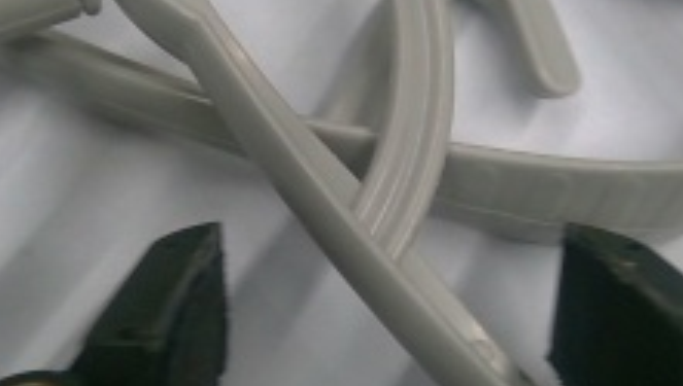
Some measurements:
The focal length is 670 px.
Question: Any idea how far the spot at x=344, y=264 is from the spot at x=338, y=54?
A. 4.6 cm
B. 6.5 cm
Answer: B. 6.5 cm

Question: Of the two, the spot at x=50, y=347 and the spot at x=338, y=54, which is closest to the camera?
A. the spot at x=50, y=347
B. the spot at x=338, y=54
Answer: A. the spot at x=50, y=347

Question: Depth check: is the spot at x=54, y=78 in front of the spot at x=471, y=375 from the camera's point of view?
A. Yes
B. No
Answer: B. No

Question: How far off is the spot at x=13, y=331 from whoever took this picture?
A. 22.3 cm
B. 46.2 cm
C. 10.8 cm
Answer: C. 10.8 cm

Question: is the spot at x=344, y=264 closer than 5 cm to the camera
A. No
B. Yes
Answer: A. No

